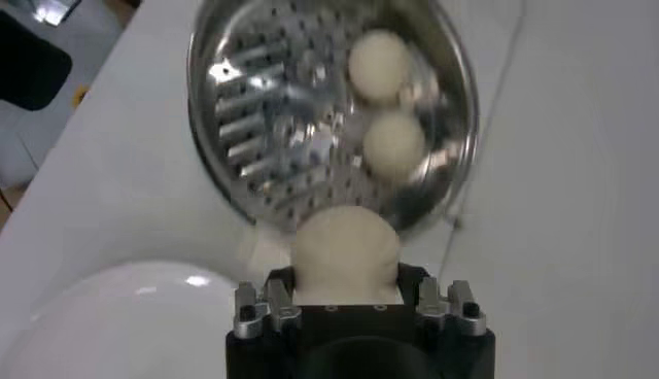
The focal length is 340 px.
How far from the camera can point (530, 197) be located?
1.721ft

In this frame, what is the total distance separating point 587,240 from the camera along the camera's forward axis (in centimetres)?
42.4

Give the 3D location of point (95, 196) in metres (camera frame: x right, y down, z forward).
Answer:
(-0.299, 0.000, 0.424)

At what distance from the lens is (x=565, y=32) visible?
1.974ft

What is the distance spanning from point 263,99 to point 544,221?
0.426 meters

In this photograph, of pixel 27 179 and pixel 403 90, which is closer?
pixel 403 90

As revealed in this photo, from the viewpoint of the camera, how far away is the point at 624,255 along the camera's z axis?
381 millimetres

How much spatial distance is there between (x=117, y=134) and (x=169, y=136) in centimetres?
6.1

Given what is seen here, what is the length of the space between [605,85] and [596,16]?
0.511 ft

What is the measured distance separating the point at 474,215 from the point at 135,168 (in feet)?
1.792

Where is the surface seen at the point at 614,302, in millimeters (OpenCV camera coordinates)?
(312, 117, 371)

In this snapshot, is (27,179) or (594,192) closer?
(594,192)

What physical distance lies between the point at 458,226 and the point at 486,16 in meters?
0.432

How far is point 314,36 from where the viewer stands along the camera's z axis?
1.270 feet

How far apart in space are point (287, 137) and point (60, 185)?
29.4cm

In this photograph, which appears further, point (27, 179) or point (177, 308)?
point (27, 179)

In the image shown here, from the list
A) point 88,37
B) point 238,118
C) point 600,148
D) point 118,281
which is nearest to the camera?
point 238,118

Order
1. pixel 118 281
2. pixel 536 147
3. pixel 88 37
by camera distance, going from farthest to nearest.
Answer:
1. pixel 88 37
2. pixel 536 147
3. pixel 118 281

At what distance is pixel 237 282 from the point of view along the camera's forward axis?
1.558 feet

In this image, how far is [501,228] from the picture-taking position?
55.0 centimetres

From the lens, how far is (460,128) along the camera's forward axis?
1.222 feet

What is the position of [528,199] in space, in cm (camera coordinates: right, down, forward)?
(30.8, 0.5, 52.7)

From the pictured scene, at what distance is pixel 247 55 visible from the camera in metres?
0.357
